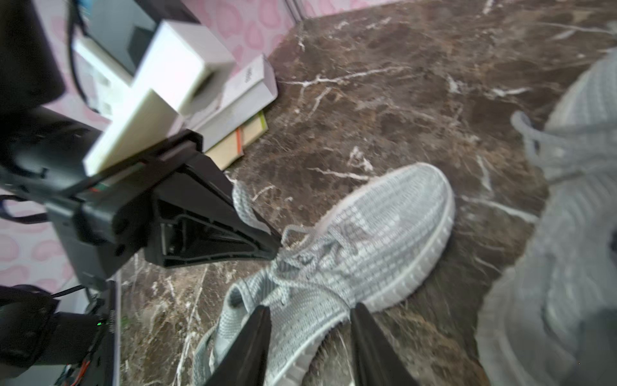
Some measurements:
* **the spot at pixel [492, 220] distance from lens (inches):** 6.5
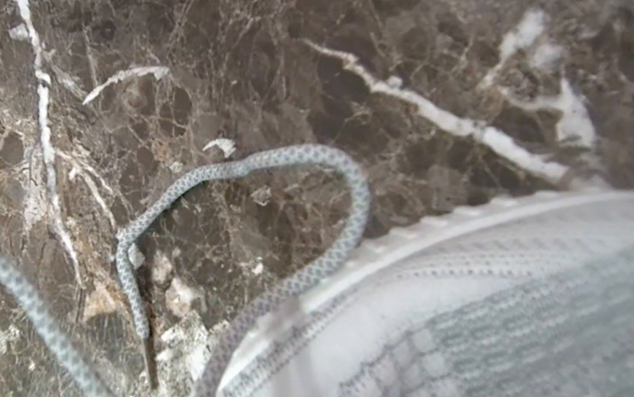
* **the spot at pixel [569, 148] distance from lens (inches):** 6.6
